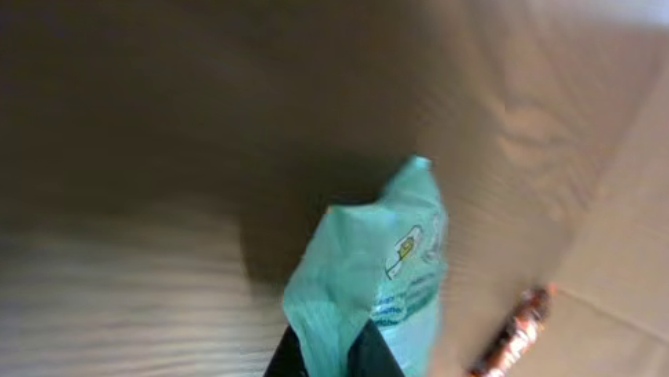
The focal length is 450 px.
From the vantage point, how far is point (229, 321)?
13.4 centimetres

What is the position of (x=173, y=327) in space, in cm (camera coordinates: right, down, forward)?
(-4.3, 3.7, 11.7)

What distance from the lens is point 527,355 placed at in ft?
2.181

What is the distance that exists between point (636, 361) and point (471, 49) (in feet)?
2.002

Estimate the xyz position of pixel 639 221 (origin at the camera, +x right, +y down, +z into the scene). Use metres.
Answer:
(0.424, 0.046, 0.627)

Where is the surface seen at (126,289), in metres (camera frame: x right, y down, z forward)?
(-0.048, 0.023, 0.101)

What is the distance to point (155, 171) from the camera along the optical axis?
96 millimetres

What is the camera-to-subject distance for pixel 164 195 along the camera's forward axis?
0.328ft

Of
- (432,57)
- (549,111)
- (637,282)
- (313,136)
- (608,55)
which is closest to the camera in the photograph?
(313,136)

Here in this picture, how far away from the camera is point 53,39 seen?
0.072 m

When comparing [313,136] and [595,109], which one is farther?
[595,109]

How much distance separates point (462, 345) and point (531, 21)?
27.4 centimetres

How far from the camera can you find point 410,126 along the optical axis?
6.79 inches

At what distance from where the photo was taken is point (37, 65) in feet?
0.236

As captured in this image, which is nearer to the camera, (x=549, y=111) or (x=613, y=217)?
(x=549, y=111)

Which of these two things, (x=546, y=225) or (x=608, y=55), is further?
(x=546, y=225)

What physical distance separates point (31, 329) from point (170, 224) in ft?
0.112

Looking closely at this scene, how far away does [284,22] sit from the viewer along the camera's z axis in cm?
10.8

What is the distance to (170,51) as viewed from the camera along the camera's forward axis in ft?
0.290

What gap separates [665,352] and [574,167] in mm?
318

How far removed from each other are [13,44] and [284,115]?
6.3 centimetres

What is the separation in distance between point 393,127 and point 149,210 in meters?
0.095

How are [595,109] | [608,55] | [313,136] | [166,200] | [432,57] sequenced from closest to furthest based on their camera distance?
[166,200] → [313,136] → [432,57] → [608,55] → [595,109]
